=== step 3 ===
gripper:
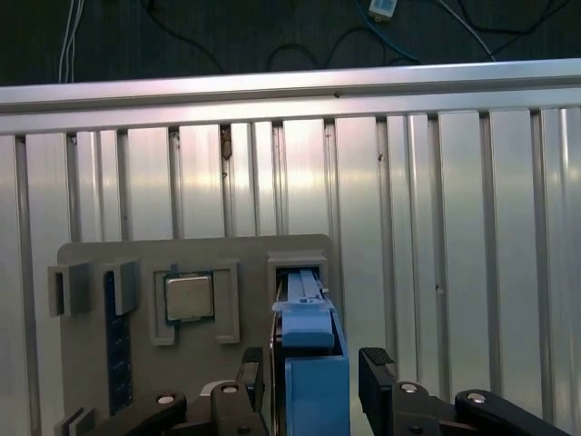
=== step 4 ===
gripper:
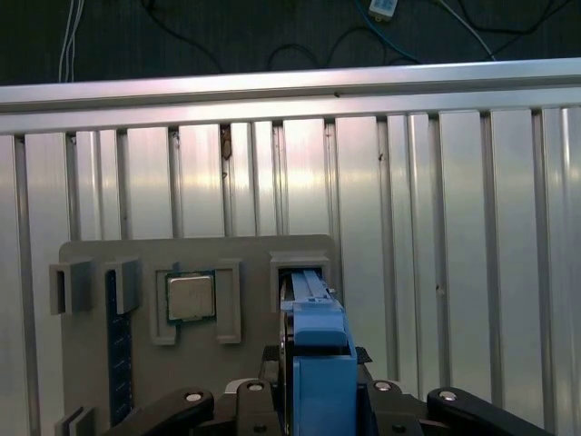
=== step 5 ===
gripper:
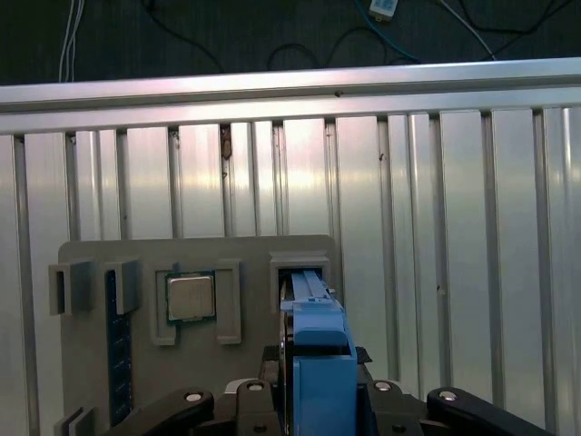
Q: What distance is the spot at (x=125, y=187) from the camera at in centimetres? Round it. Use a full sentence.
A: The estimated depth of the spot at (x=125, y=187) from the camera is 28 centimetres.
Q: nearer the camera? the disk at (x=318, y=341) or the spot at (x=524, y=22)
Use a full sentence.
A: Comparing the disk at (x=318, y=341) with the spot at (x=524, y=22), the nearer to the camera is the disk at (x=318, y=341).
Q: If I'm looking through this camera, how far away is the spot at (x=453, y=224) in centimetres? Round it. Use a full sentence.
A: The camera is separated from the spot at (x=453, y=224) by 27 centimetres.
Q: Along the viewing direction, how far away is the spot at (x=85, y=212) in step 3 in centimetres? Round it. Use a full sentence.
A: From where the picture was taken, the spot at (x=85, y=212) in step 3 is about 28 centimetres away.
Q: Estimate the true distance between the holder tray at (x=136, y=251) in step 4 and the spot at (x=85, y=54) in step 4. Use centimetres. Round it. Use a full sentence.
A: Going straight from the holder tray at (x=136, y=251) in step 4 to the spot at (x=85, y=54) in step 4 covers 115 centimetres.
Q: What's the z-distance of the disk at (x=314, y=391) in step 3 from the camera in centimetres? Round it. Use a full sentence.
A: The estimated depth of the disk at (x=314, y=391) in step 3 from the camera is 12 centimetres.
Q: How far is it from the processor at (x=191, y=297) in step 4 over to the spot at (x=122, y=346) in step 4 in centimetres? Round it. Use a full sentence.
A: Between the processor at (x=191, y=297) in step 4 and the spot at (x=122, y=346) in step 4, the distance is 6 centimetres.
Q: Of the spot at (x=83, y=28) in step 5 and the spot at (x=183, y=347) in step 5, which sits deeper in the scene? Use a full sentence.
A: As for the spot at (x=83, y=28) in step 5 and the spot at (x=183, y=347) in step 5, the farther away is the spot at (x=83, y=28) in step 5.
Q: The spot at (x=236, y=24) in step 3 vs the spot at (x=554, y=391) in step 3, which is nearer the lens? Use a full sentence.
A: Between the spot at (x=236, y=24) in step 3 and the spot at (x=554, y=391) in step 3, the one more in the foreground is the spot at (x=554, y=391) in step 3.
